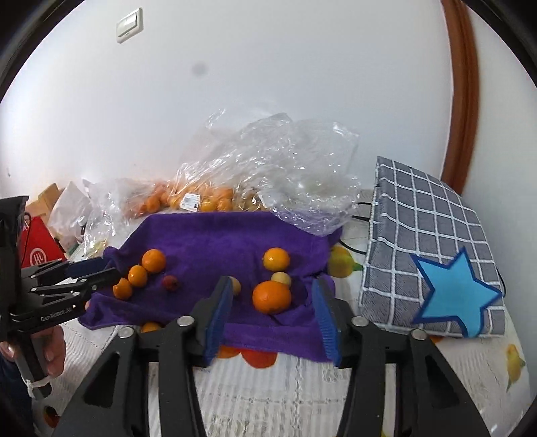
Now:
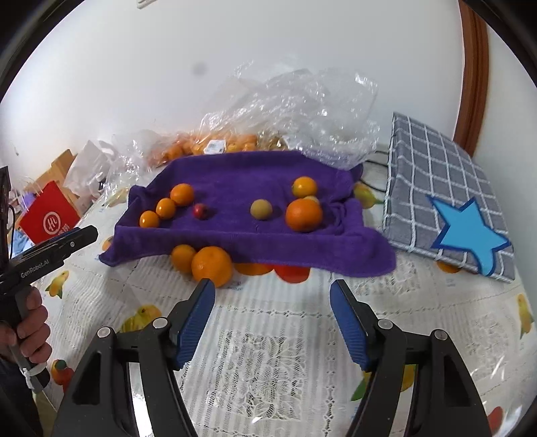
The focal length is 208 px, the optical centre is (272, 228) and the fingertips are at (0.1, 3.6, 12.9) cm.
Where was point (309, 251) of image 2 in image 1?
[275, 341]
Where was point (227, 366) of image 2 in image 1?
out of view
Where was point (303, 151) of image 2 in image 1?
[278, 213]
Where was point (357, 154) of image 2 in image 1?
[335, 216]
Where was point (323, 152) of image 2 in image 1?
[298, 214]
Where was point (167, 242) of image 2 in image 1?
[137, 318]
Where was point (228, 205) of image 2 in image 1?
[199, 277]
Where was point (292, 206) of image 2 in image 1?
[258, 290]
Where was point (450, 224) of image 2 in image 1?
[435, 288]
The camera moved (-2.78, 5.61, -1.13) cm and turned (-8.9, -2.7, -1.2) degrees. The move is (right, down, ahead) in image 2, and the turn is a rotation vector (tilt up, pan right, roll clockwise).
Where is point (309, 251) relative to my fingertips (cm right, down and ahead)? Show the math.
In image 1: (275, 341)
Lens distortion: too large to triangulate
Depth: about 20.3 cm
Right of the camera = (x - centre x) * depth / focal length = (309 - 272) * 20.3 / 208 = 3.6 cm
Down from the camera = (y - centre y) * depth / focal length = (251 - 228) * 20.3 / 208 = 2.2 cm
Offset = (right, down, depth) - fingertips = (3.6, 2.2, 20.3) - (0.1, 3.6, 12.9) = (3.5, -1.4, 7.4) cm
Between the fingers? no
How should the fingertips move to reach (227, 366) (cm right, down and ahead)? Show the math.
In image 1: out of view, so can't triangulate
Depth: about 14.6 cm
Right of the camera: about -3.9 cm
Down from the camera: about 11.8 cm
Offset = (right, down, depth) - fingertips = (-3.9, 11.8, 14.6) - (0.1, 3.6, 12.9) = (-4.0, 8.2, 1.7) cm
Between the fingers? no
